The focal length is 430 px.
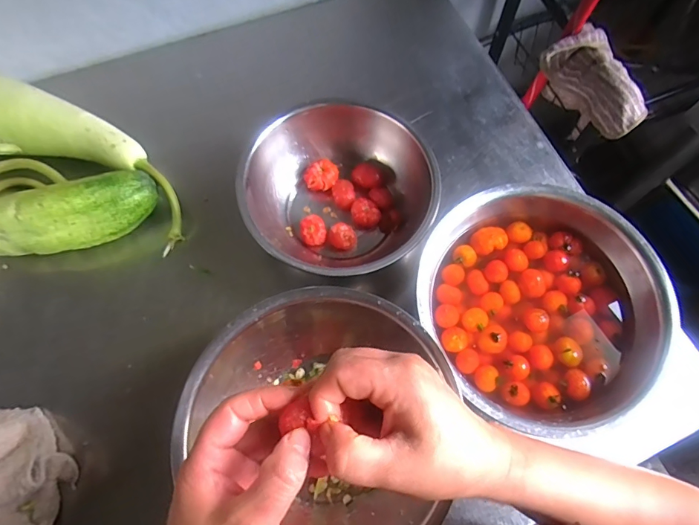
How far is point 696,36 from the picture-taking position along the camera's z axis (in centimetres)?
87.4

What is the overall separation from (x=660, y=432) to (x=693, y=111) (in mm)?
468

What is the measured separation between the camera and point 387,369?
9.33 inches

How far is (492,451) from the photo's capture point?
9.53 inches

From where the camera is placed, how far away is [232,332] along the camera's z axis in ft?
1.28

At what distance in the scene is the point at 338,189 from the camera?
0.53 m

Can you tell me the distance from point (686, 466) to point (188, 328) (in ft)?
4.84

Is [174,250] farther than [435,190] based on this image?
Yes

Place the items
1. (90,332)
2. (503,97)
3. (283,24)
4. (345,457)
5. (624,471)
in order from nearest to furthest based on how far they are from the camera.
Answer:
(345,457)
(624,471)
(90,332)
(503,97)
(283,24)

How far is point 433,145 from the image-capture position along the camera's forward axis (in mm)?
574

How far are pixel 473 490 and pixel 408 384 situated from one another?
7.0 centimetres

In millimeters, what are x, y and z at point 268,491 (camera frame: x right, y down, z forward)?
(-40, 114, 218)

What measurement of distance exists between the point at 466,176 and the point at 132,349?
0.45 meters

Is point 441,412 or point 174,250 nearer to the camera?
point 441,412

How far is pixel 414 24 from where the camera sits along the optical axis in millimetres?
623

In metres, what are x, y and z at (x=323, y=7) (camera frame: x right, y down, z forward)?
(-0.039, -0.403, 0.686)

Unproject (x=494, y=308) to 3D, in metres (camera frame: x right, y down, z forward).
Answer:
(0.155, 0.049, 0.447)

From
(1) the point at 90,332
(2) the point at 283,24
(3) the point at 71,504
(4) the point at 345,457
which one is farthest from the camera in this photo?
(2) the point at 283,24

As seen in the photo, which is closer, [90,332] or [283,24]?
[90,332]

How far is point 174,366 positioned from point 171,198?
0.625 feet

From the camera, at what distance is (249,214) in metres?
0.46

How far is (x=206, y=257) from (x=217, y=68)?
297 millimetres

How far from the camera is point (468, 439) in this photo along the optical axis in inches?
9.41
